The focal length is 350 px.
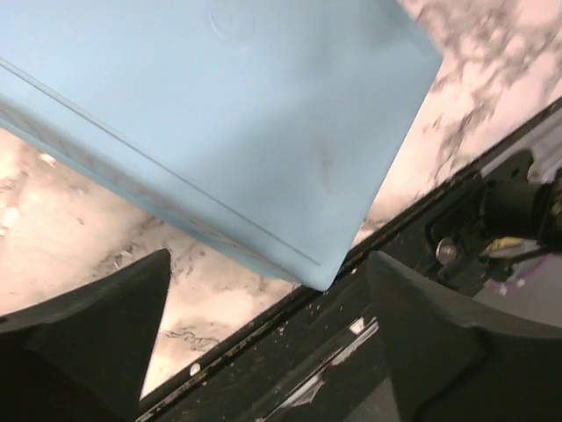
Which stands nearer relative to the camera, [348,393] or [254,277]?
[254,277]

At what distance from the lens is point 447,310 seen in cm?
8.3

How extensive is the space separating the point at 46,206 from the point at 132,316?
153mm

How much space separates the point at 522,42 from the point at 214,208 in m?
0.463

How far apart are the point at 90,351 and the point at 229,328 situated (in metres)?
0.197

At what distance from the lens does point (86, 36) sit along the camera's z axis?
15.0 cm

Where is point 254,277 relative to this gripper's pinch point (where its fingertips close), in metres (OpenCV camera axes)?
(-0.018, 0.032, 0.135)

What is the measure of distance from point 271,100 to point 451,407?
161 millimetres

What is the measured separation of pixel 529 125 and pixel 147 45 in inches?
18.59

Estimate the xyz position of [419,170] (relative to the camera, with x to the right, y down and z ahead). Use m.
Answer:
(0.141, -0.046, 0.358)

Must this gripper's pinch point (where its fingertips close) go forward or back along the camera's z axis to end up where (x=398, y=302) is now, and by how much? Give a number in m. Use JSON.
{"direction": "back", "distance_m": 0.037}

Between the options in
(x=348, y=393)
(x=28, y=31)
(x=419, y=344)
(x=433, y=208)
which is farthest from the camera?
(x=433, y=208)

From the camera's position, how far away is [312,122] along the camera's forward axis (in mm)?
202

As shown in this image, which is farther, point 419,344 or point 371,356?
point 371,356

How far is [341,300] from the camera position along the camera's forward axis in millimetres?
323

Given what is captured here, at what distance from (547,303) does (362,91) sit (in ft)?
1.460

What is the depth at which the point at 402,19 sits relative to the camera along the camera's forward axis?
0.228 meters

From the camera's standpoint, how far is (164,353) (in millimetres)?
255

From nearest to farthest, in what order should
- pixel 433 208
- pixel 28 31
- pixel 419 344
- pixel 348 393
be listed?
pixel 419 344
pixel 28 31
pixel 348 393
pixel 433 208

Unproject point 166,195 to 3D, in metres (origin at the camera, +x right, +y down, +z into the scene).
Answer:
(-0.058, -0.010, 0.169)

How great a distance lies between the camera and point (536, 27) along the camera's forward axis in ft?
1.422

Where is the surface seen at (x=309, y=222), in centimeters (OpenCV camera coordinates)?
(1.5, 0.4, 20.5)

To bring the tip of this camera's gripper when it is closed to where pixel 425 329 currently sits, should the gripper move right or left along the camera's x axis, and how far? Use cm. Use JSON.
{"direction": "right", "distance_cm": 4.4}

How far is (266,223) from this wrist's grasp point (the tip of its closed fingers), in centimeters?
4.6

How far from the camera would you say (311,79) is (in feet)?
0.656

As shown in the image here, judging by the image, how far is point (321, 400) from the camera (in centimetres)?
31.5

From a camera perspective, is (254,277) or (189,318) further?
(254,277)
